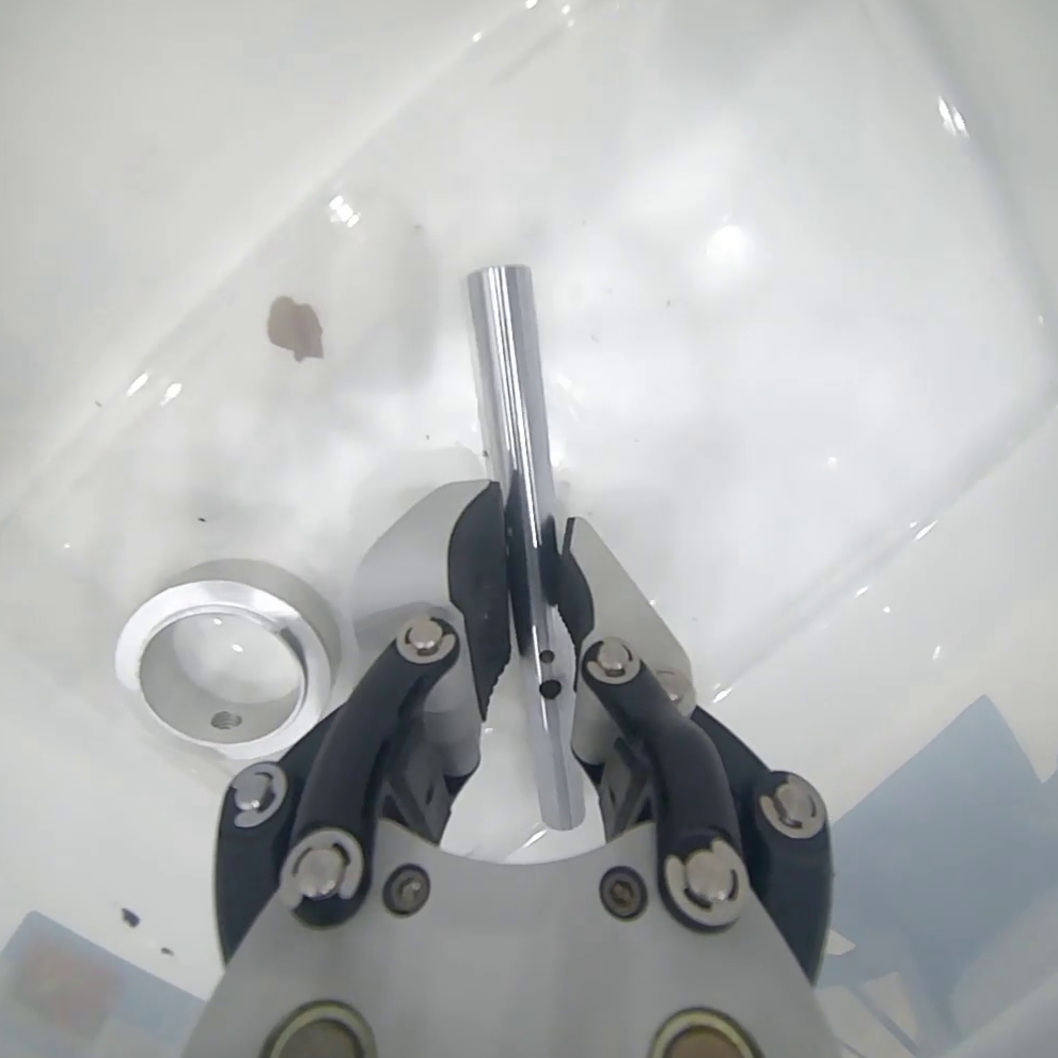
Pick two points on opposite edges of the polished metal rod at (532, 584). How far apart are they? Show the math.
Physical size ≈ 15.2 cm
Opposite edges: (496, 265), (560, 830)
Size in the image = √((560 − 496)² + (830 − 265)²) = 569 px
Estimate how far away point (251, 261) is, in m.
0.112
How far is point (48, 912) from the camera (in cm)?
15.4
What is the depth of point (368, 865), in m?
0.061
